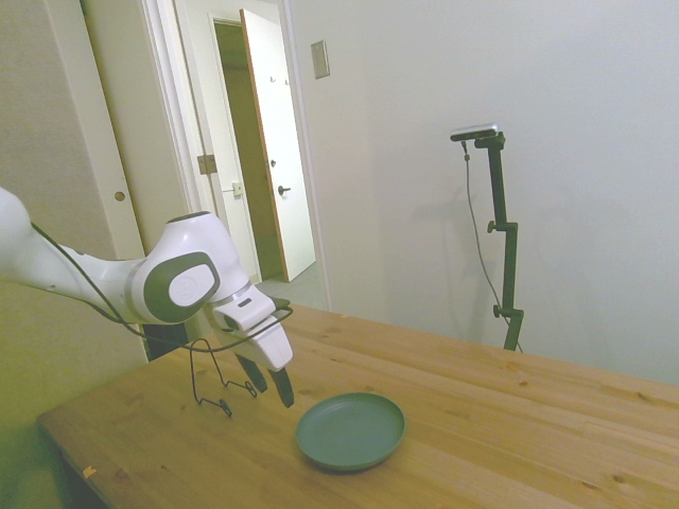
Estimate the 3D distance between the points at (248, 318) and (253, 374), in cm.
19.6
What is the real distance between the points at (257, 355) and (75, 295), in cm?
26.6
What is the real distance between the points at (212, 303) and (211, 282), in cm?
6.0
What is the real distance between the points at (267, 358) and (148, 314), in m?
0.179
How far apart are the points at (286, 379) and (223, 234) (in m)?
0.258
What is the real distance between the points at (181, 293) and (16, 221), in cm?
19.5
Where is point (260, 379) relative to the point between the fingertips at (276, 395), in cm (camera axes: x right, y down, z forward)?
-3.3, -2.1, 2.3
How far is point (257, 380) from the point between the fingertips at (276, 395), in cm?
4.7
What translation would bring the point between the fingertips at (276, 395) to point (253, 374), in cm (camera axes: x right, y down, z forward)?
-4.4, -3.2, 1.3
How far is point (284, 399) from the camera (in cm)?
69.2
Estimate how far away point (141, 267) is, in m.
0.558
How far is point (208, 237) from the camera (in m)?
0.605
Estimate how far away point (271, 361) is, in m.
0.616
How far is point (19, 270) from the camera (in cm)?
46.3
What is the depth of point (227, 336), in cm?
72.1
